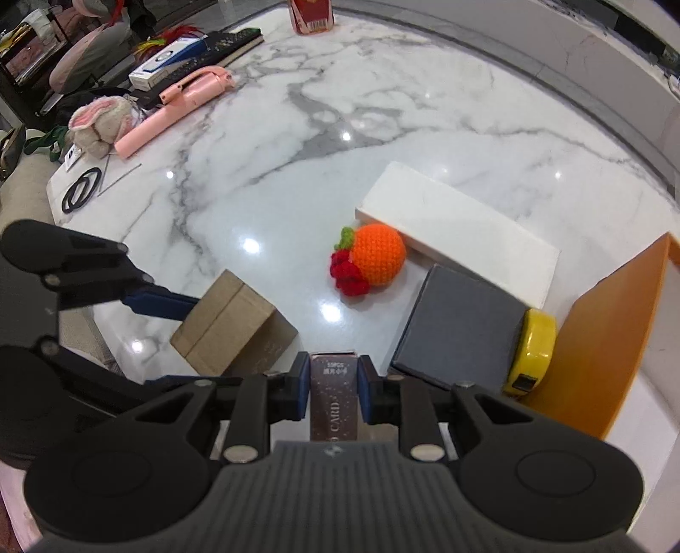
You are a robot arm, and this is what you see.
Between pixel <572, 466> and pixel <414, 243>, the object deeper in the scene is pixel <414, 243>.
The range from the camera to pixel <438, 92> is 31.9 centimeters.
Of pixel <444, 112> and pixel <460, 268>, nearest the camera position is pixel <460, 268>.
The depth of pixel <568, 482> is 3.6 centimeters.
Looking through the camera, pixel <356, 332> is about 22.6 centimeters away.
